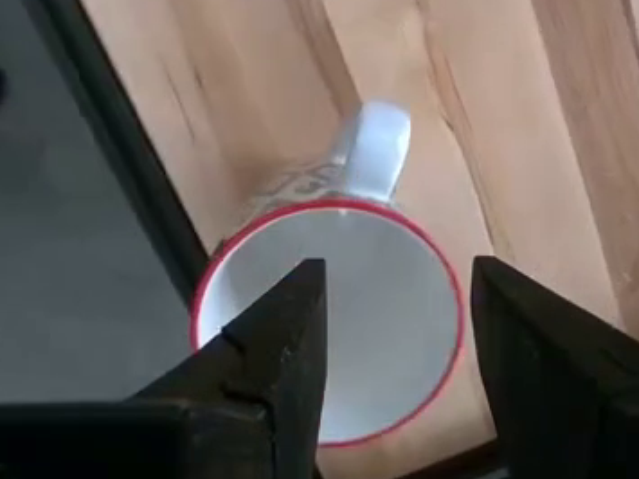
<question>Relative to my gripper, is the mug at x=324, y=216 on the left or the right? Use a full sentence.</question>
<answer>The mug at x=324, y=216 is positioned to the gripper's left.</answer>
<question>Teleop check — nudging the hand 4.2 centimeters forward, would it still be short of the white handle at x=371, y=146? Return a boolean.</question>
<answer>true</answer>
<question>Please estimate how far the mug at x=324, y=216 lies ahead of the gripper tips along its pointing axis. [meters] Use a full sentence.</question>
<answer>Moving straight along its axis, the tool tip reaches the level of the mug at x=324, y=216 after 0.061 meters.</answer>
